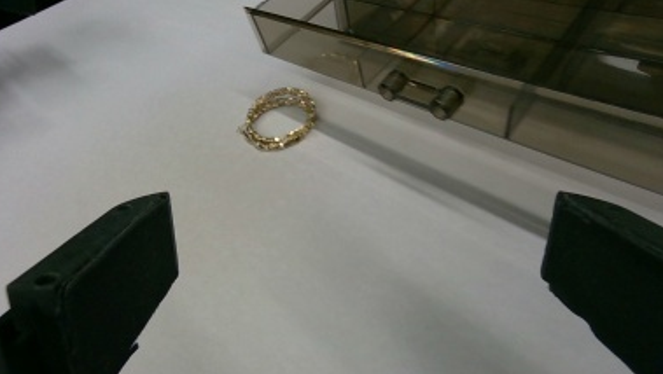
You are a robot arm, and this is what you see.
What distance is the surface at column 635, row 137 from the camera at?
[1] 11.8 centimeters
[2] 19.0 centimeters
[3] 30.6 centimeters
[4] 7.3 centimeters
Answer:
1
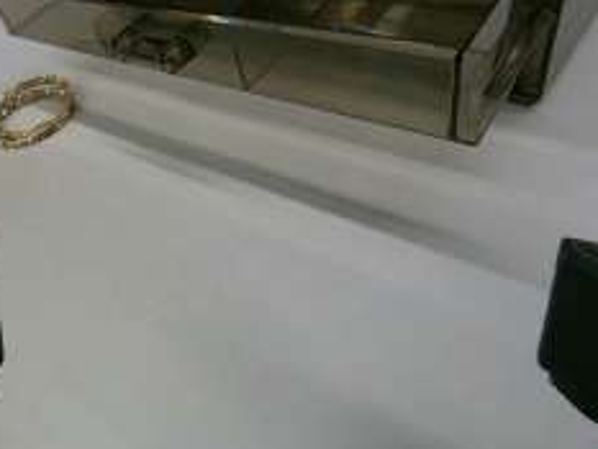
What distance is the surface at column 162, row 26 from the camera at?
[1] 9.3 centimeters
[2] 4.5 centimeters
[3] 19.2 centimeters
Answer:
3
